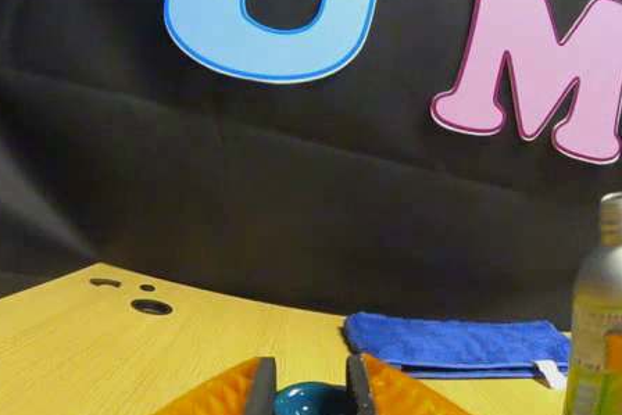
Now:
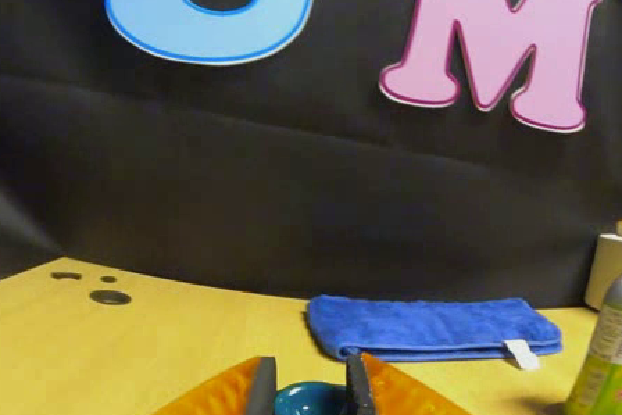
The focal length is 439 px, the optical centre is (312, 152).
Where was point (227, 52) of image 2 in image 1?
[284, 70]
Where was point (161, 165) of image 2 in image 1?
[210, 178]
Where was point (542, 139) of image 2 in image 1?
[578, 169]
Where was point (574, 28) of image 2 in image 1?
[616, 62]
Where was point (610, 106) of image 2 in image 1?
out of view
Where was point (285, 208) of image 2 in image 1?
[330, 227]
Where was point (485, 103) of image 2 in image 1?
[529, 133]
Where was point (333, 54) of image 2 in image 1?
[387, 78]
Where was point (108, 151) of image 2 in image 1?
[157, 161]
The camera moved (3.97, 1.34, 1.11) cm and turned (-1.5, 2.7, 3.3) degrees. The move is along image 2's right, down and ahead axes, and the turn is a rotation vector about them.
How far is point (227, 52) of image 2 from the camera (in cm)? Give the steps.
In image 1: (284, 70)
Lens distortion: too large to triangulate
Depth by eye ~ 54.7 cm
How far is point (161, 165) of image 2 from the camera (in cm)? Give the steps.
In image 1: (210, 178)
Lens distortion: too large to triangulate
Depth by eye ~ 57.1 cm
